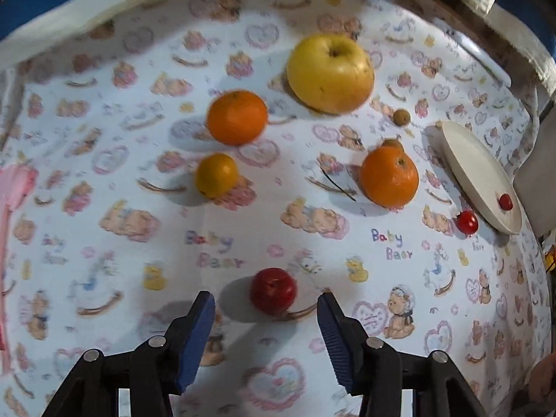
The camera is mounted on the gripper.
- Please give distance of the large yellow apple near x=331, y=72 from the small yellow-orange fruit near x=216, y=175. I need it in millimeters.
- It's about 136 mm.
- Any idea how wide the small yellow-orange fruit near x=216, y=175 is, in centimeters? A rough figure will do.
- Roughly 3 cm.
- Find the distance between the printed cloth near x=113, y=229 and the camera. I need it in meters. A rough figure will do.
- 0.14 m from the camera.
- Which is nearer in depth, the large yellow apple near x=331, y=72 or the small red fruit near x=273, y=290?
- The small red fruit.
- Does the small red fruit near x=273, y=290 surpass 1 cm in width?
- yes
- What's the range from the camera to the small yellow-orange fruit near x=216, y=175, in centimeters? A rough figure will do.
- Depth: 14 cm.
